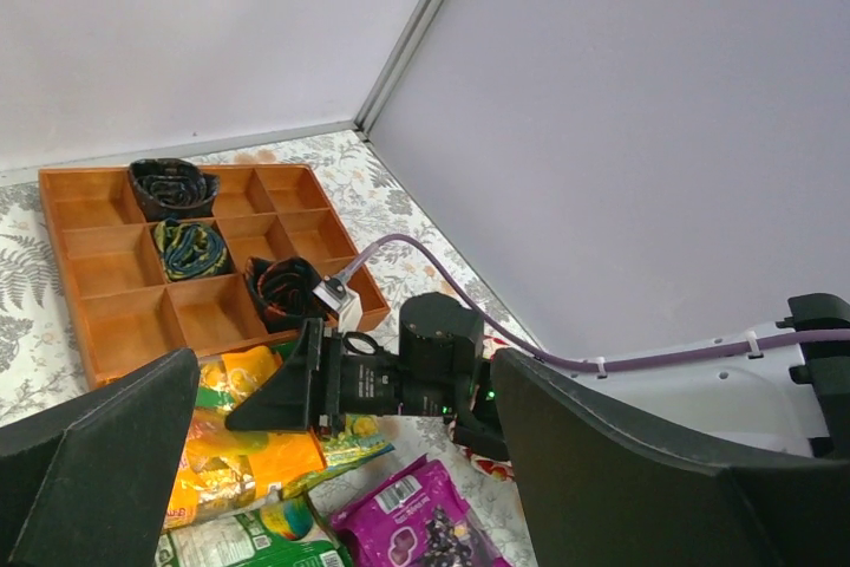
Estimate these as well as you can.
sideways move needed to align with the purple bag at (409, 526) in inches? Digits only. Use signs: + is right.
+2.1
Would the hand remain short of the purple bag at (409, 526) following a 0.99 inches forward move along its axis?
Yep.
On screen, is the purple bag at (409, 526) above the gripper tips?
Nope.
